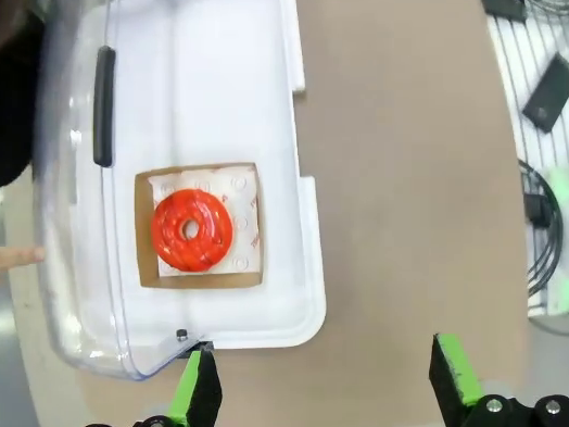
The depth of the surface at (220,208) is 16 inches.
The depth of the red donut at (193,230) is 17 inches.
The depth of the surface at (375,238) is 17 inches.
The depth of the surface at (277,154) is 17 inches.
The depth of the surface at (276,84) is 17 inches.
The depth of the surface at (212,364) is 5 inches.
